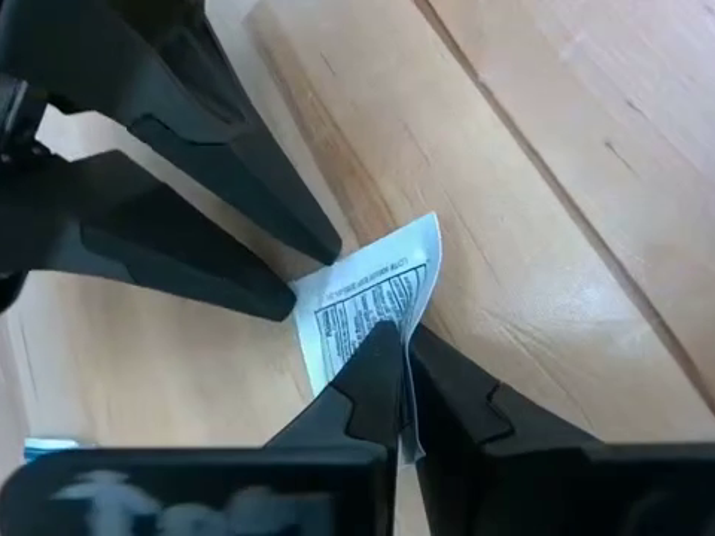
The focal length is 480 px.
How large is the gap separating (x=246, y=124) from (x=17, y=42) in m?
0.04

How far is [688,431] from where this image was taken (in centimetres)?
8.2

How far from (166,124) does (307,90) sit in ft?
0.15

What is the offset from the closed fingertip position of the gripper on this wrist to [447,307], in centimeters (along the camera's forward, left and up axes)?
(-0.2, -0.8, 1.0)

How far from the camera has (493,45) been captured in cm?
10.5

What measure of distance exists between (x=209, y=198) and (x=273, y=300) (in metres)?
0.05

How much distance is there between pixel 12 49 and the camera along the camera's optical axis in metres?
0.08

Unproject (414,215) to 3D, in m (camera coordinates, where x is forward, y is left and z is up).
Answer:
(0.113, -0.013, 0.012)

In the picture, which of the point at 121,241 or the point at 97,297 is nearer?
the point at 121,241

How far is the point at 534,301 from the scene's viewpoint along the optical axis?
0.319 feet

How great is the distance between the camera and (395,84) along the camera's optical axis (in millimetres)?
118

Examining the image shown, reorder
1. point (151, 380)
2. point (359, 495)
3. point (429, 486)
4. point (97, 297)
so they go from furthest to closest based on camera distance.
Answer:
point (97, 297) > point (151, 380) > point (429, 486) > point (359, 495)

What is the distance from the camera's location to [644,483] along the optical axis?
0.04 meters

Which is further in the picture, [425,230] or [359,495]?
[425,230]

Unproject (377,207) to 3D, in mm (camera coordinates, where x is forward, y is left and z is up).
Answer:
(119, -5, 15)

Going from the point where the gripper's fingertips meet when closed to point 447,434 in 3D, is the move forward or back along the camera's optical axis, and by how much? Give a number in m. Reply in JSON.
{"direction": "back", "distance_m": 0.032}

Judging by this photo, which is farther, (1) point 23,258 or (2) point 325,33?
(2) point 325,33

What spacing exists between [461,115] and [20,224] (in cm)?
10.0

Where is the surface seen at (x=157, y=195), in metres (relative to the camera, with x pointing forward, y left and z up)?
(0.134, 0.055, 0.020)

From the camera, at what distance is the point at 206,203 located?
0.510ft

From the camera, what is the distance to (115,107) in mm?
96

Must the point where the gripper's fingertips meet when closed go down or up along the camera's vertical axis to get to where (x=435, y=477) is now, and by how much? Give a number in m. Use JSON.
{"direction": "down", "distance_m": 0.019}

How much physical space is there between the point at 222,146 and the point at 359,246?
0.131 ft

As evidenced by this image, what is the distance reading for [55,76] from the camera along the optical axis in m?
0.09

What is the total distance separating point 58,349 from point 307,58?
6.08 inches

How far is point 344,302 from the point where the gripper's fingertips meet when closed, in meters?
0.02

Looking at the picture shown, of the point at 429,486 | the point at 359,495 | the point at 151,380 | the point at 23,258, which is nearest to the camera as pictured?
the point at 359,495
